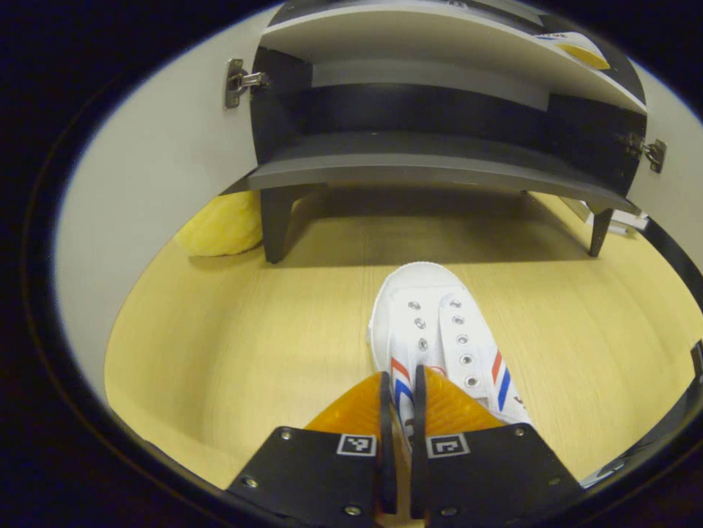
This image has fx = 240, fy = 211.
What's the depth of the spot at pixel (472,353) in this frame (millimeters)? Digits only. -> 143
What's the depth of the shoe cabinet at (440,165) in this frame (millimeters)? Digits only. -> 166
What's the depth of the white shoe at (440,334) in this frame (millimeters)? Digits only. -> 165
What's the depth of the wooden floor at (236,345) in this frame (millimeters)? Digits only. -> 211
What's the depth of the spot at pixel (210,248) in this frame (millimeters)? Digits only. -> 300
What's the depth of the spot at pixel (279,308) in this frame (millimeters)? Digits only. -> 241
